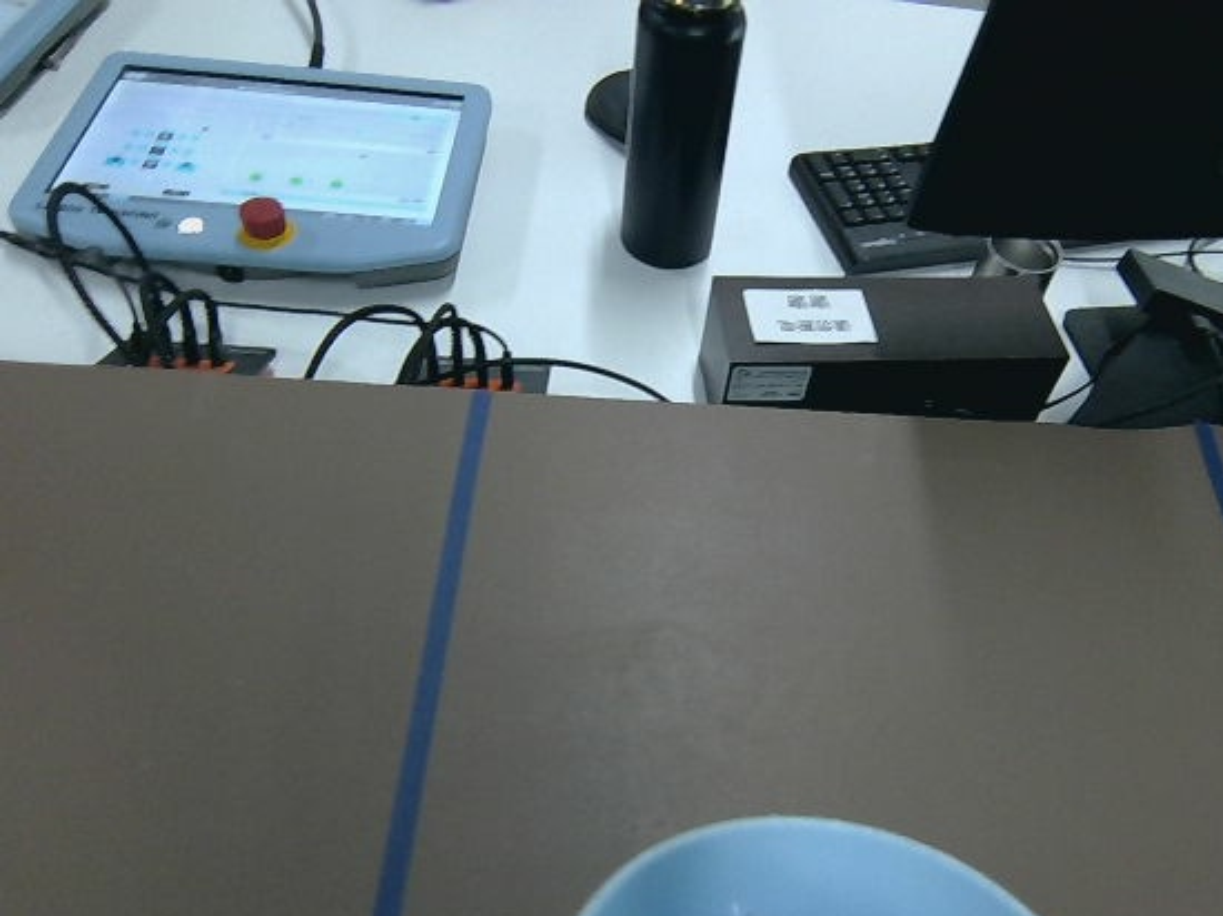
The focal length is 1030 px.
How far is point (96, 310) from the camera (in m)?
0.66
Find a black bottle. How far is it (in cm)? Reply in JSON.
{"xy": [690, 38], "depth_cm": 62.8}
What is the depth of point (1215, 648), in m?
0.49
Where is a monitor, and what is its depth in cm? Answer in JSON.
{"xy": [1104, 121], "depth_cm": 55.7}
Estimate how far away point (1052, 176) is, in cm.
58.4
